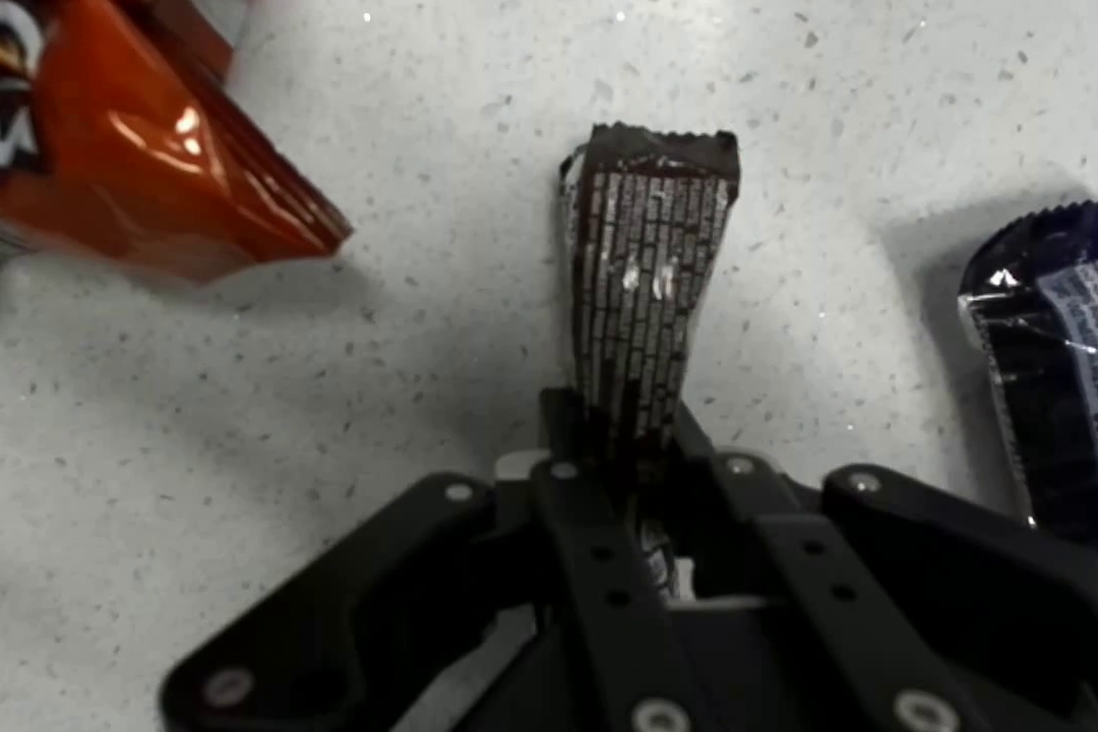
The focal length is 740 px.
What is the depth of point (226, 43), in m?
0.163
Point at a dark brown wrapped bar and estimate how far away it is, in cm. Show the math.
Pixel: (652, 263)
Opposite edges: (627, 454), (653, 132)
Span in pixels = √((653 - 627)² + (454 - 132)²) = 323 px
True span ≈ 6.1 cm
Depth = focal length × true span / span in pixels = 740 × 6.1 / 323 = 14.0 cm
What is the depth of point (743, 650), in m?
0.087
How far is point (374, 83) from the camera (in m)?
0.168
